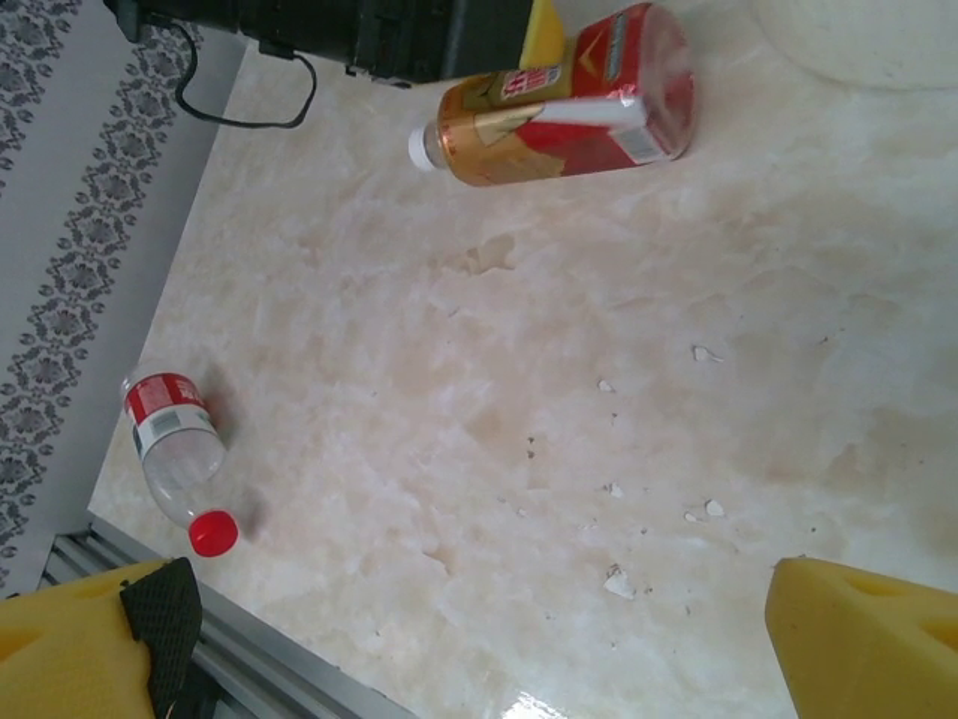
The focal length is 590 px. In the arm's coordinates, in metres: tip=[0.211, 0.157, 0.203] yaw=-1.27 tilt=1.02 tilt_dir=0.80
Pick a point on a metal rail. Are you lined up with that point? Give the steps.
Metal rail: at (286, 659)
Spot straight below the gripper: (777, 601)
Offset right in the image ≈ -0.317 m
Offset up in the image ≈ -0.034 m
Image right, in the arm's axes = (cos(yaw), sin(yaw)) = (cos(-1.27), sin(-1.27)) = (0.296, -0.955)
Image up, in the arm's axes = (-sin(yaw), cos(yaw)) = (0.955, 0.296)
Move = offset right × image right + offset up × image up = -0.317 × (0.296, -0.955) + (-0.034) × (0.955, 0.296) = (-0.126, 0.293) m
New position = tip + move = (0.211, 0.157) + (-0.126, 0.293) = (0.085, 0.450) m
Distance to move = √((-0.126)² + 0.293²) = 0.319 m
Lined up (within 0.02 m)? 0.319 ≥ 0.02, so no
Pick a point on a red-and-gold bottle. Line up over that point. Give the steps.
Red-and-gold bottle: at (554, 98)
Spot straight below the gripper: (777, 601)
Offset right in the image ≈ -0.046 m
Offset up in the image ≈ 0.239 m
Image right, in the arm's axes = (cos(yaw), sin(yaw)) = (cos(-1.27), sin(-1.27)) = (0.296, -0.955)
Image up, in the arm's axes = (-sin(yaw), cos(yaw)) = (0.955, 0.296)
Move = offset right × image right + offset up × image up = -0.046 × (0.296, -0.955) + 0.239 × (0.955, 0.296) = (0.215, 0.115) m
New position = tip + move = (0.211, 0.157) + (0.215, 0.115) = (0.426, 0.272) m
Distance to move = √(0.215² + 0.115²) = 0.244 m
Lined up before the move (within 0.02 m)? 0.244 ≥ 0.02, so no
